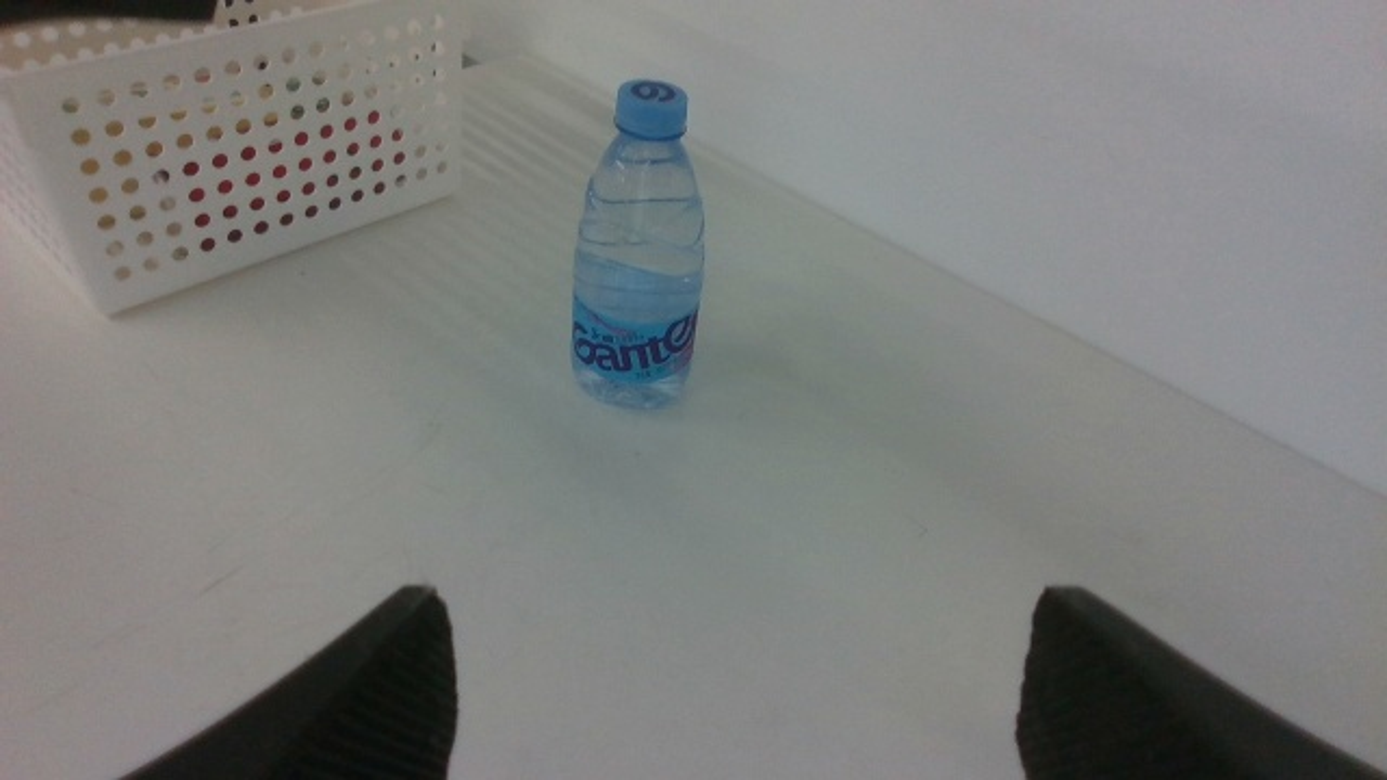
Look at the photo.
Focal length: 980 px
**In a largest-first ranking, would it be wrong to place the bottle at pixel (638, 256) behind the blue cap at pixel (653, 100)?
A: no B: yes**
B

**Would a photo of the bottle at pixel (638, 256) taken from the same distance as one of the blue cap at pixel (653, 100) show it larger?
A: yes B: no**
A

